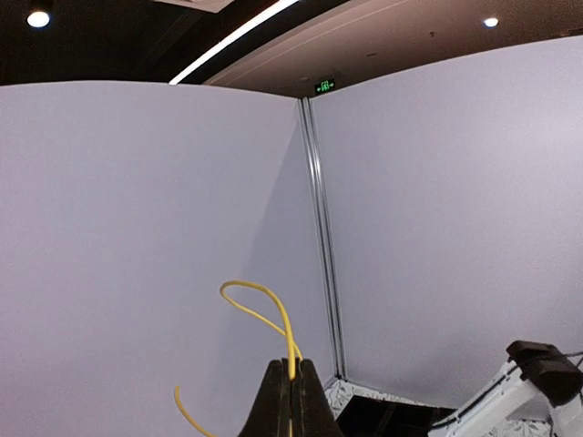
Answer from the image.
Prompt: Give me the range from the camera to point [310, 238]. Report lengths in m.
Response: 0.93 m

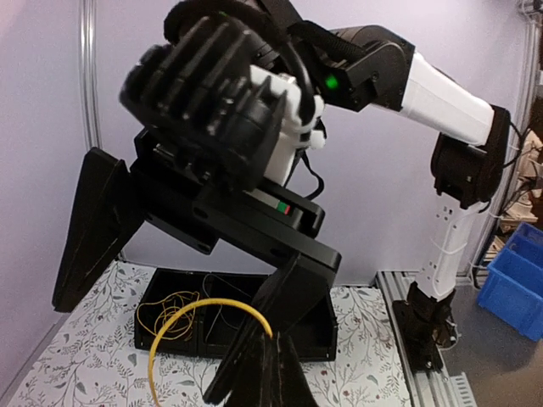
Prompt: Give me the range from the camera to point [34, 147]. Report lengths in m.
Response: 0.43 m

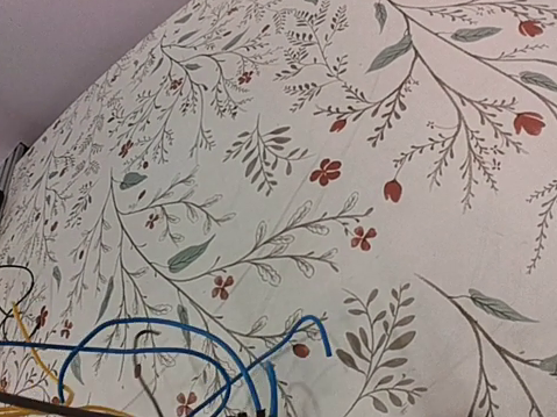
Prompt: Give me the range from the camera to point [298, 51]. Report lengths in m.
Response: 0.27 m

